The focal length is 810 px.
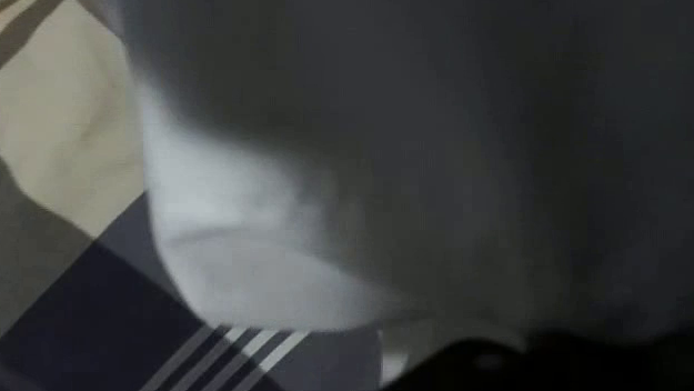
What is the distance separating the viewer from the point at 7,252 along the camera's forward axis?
371 millimetres

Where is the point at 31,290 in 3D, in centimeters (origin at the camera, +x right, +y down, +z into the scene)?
(-13.5, 4.2, 37.7)

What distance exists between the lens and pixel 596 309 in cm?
11.9

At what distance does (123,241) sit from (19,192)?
45mm

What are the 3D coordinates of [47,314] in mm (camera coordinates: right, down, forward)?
(-130, 53, 381)

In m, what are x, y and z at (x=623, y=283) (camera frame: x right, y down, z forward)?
(0.041, 0.013, 0.117)

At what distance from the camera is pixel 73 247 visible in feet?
1.218

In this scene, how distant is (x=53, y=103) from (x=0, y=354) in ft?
0.395

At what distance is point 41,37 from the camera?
342mm

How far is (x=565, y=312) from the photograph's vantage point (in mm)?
121

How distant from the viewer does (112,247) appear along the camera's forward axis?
1.224ft

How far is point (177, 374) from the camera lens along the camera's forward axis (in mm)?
394

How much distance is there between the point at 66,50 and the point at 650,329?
28.4cm

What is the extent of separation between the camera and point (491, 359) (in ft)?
0.383

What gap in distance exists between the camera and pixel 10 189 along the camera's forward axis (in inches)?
14.24
